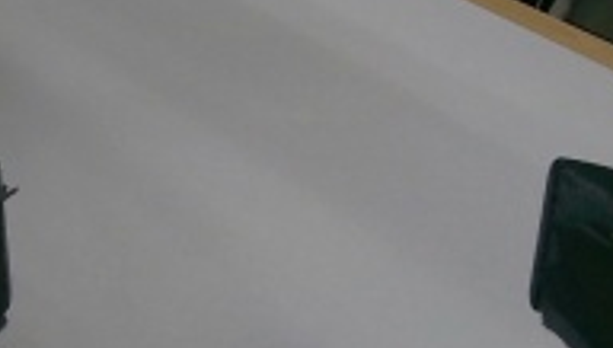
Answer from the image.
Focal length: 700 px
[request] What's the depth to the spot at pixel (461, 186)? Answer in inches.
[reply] approximately 10.7 in
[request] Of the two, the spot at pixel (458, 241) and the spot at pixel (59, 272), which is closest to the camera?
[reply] the spot at pixel (59, 272)
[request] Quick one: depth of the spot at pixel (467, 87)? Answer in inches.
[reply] approximately 13.3 in
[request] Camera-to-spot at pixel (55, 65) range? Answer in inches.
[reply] approximately 9.9 in
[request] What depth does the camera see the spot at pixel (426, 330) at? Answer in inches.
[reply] approximately 8.3 in
